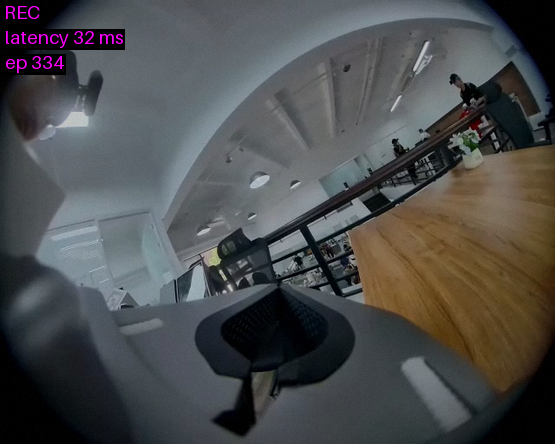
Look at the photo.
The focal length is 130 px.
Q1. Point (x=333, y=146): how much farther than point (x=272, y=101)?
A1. 2.99 m

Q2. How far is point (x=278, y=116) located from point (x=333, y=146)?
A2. 3.53 m

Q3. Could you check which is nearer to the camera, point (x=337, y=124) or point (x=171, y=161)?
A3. Point (x=171, y=161)

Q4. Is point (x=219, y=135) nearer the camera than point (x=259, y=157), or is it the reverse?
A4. Point (x=219, y=135)

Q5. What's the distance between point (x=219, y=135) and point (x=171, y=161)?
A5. 1.07 m

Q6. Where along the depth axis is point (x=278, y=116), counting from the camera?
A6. 3.20 m

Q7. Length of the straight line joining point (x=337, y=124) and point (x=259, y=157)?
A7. 3.73 m

